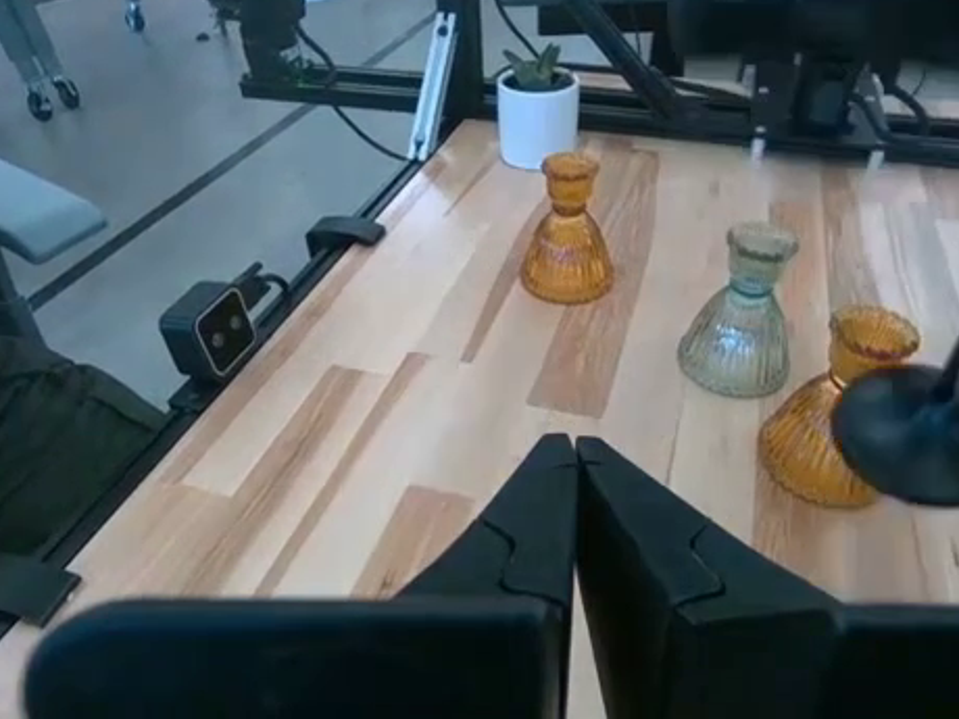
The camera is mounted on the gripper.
How far is the amber candle stick holder at (566,263) from the end effector fingertips? [cm] No need to be exact.
about 37 cm
